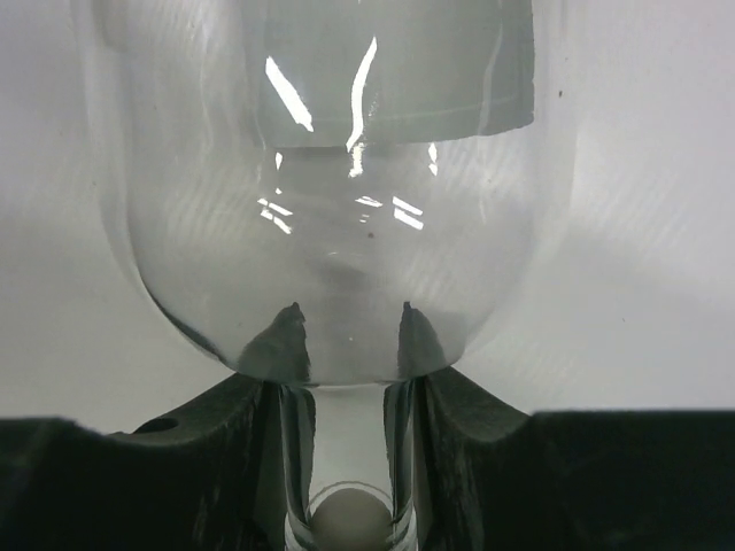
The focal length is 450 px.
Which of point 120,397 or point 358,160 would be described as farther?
point 120,397

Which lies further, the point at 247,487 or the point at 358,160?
the point at 358,160

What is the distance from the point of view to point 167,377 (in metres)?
0.182

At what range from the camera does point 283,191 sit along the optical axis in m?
0.151

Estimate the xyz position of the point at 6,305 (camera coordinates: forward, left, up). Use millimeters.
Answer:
(167, 137, -10)

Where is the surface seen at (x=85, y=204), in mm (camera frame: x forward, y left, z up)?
(158, 101, 26)

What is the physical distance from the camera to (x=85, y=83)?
0.477 feet

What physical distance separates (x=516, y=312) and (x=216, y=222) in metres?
0.121

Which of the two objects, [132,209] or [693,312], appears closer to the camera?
[132,209]

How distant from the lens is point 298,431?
130mm

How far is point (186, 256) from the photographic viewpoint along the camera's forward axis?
16.0cm

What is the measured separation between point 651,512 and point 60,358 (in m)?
0.203

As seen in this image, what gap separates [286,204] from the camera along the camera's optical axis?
0.499ft

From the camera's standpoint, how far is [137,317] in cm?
17.3

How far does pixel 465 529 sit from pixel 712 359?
0.651 ft

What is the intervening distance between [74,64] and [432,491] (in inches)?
6.47

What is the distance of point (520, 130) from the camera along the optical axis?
15.1 centimetres

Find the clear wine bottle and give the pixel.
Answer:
(334, 172)
